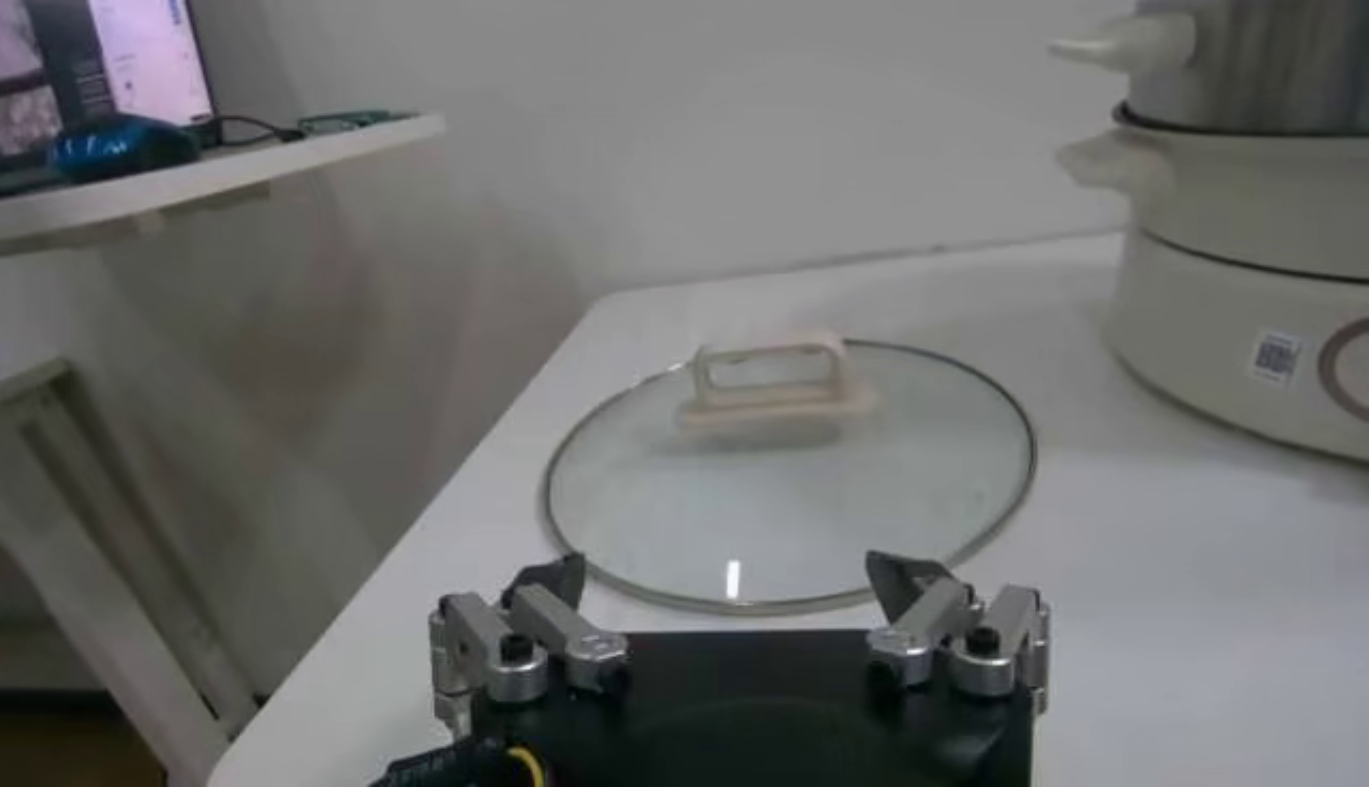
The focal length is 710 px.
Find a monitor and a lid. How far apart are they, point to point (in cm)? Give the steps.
Monitor: pixel (97, 56), depth ≈ 68.5 cm
Lid: pixel (758, 469), depth ≈ 40.2 cm
Gap across the image ≈ 72.7 cm
Depth gap = 68.5 - 40.2 = 28.3 cm
Total distance = √(gap across the image² + depth gap²) = √(72.7² + 28.3²) = 78.0 cm
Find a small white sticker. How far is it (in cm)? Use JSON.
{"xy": [1275, 353], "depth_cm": 32.2}
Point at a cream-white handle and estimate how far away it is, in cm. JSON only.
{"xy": [1139, 45], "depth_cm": 33.2}
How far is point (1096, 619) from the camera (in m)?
0.27
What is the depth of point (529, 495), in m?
0.42
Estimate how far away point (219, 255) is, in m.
0.83
